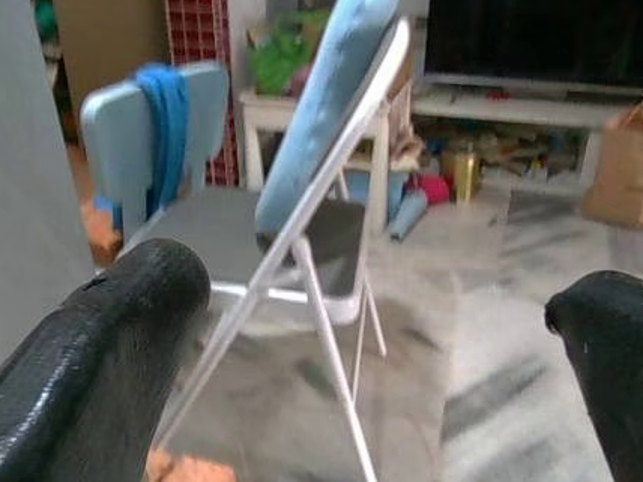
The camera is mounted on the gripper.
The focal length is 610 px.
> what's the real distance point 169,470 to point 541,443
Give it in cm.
68.8 cm.
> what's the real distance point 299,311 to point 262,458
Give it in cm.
37.0 cm.
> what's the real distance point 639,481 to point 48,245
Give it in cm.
57.3 cm.
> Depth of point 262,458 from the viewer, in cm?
110.0 cm.
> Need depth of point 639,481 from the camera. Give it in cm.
7.9 cm.
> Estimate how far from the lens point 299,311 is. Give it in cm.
89.0 cm.
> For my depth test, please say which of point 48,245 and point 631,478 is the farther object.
Point 48,245.
